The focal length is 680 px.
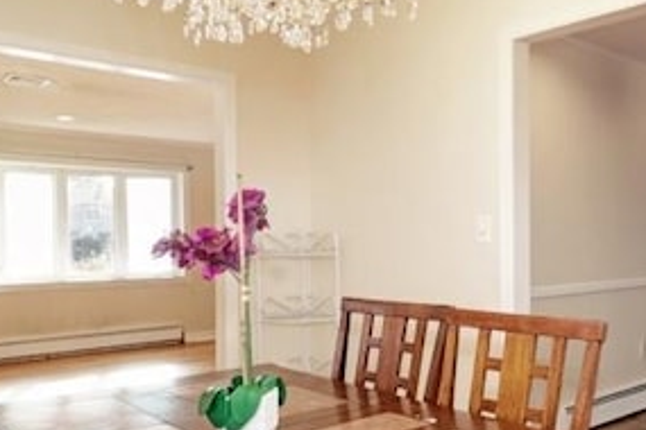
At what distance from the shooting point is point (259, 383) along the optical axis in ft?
5.13

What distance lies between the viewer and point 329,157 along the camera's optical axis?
12.9 ft

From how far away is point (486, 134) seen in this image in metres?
3.00

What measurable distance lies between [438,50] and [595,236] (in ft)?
5.44

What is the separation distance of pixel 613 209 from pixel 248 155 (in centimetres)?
231

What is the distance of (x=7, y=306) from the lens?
721 cm

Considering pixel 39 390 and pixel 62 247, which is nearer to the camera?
pixel 39 390

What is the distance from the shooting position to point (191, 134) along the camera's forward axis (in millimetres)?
7781

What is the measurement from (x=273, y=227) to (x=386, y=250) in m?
0.72

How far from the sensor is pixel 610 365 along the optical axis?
4.07m

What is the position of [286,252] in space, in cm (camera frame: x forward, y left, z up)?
(390, 18, -22)

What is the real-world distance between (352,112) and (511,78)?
1.10 meters

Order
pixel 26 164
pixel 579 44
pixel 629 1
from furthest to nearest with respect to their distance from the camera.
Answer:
pixel 26 164, pixel 579 44, pixel 629 1

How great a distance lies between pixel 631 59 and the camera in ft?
14.3

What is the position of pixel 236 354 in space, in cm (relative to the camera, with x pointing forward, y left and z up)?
(365, 43, -74)

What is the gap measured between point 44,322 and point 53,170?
61.9 inches

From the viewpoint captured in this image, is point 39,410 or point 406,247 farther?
point 406,247

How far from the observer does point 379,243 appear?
11.8 ft

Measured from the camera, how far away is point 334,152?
391 cm

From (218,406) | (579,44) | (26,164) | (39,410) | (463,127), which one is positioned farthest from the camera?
(26,164)

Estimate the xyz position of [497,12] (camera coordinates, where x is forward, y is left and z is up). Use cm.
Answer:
(298, -77, 88)

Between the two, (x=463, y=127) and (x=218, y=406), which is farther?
(x=463, y=127)

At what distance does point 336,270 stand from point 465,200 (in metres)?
1.05
